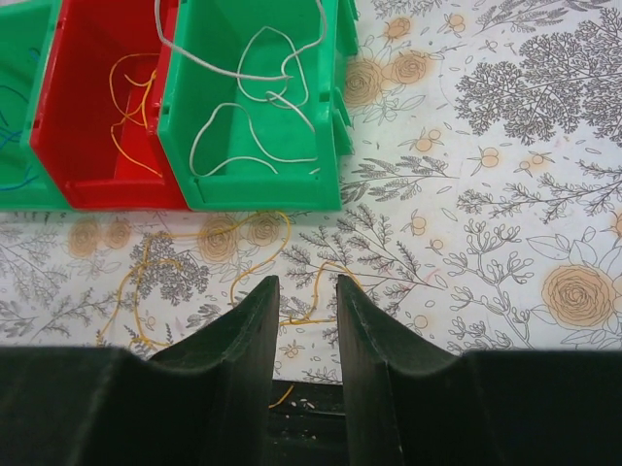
Query: Is the spot at pixel x=393, y=312 or is the spot at pixel x=85, y=282 the farther one from the camera?
Result: the spot at pixel x=85, y=282
Query: Is the spot at pixel x=179, y=46 or is the spot at pixel x=81, y=106 the farther one from the camera?
Result: the spot at pixel x=81, y=106
Query: Depth estimate for the spot at pixel x=391, y=51, please.
Result: 12.0 in
Query: Estimate the distance between the camera and the spot at pixel x=243, y=279.
Result: 11.9 in
Query: Where along the depth axis is the spot at pixel x=332, y=360, counting from the camera?
Result: 10.6 in
